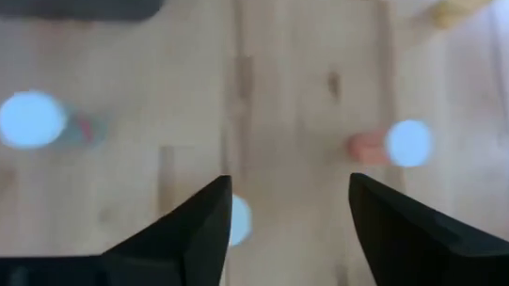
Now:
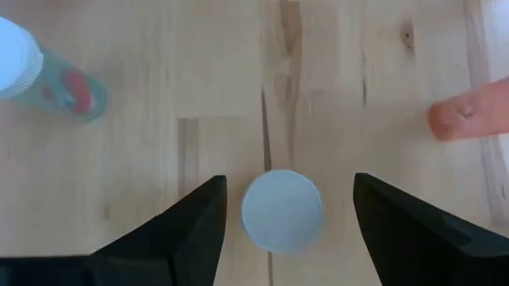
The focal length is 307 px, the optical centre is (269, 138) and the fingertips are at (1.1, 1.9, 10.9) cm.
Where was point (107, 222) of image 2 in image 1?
[106, 225]
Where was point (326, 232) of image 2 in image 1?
[266, 233]
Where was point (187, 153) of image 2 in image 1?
[166, 173]
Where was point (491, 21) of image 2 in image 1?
[401, 71]
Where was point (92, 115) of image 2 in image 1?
[93, 145]
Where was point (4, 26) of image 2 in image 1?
[41, 101]
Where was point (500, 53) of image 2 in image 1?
[406, 96]
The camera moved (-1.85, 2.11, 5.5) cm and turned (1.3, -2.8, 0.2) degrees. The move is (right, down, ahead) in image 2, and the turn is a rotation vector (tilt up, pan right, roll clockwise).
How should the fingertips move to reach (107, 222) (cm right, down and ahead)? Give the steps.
Same point in image 1: (106, 225)
Lens distortion: small, but the shift is too small to rely on once the turn is undone
Depth by eye ~ 14.7 cm
Right of the camera = (x - centre x) * depth / focal length = (107 - 269) * 14.7 / 307 = -7.8 cm
Down from the camera = (y - centre y) * depth / focal length = (222 - 138) * 14.7 / 307 = 4.0 cm
Offset = (right, down, depth) - fingertips = (-7.8, 4.0, 14.7) - (1.1, 1.9, 10.9) = (-8.9, 2.1, 3.8) cm
Between the fingers? no
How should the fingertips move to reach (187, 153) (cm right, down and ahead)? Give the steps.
Same point in image 1: (166, 173)
Lens distortion: small
With the camera's turn undone = (166, 173) rotated by (-1.3, 2.8, -0.2) degrees = (182, 180)
Parallax in y = 180 - 153 = 27 px
Pixels from centre = 180 - 138 = 42 px
Depth = (focal length * move down - pixels from centre * move ahead) / parallax = (307 * 2.11 - 42 * 5.5) / 27 = (647.77 - 231) / 27 = 416.77 / 27 = 15.4 cm
Right of the camera = (x - centre x) * depth / focal length = (187 - 269) * 15.4 / 307 = -4.1 cm
Down from the camera = (y - centre y) * depth / focal length = (153 - 138) * 15.4 / 307 = 0.8 cm
Offset = (right, down, depth) - fingertips = (-4.1, 0.8, 15.4) - (1.1, 1.9, 10.9) = (-5.2, -1.1, 4.5) cm
Between the fingers? no
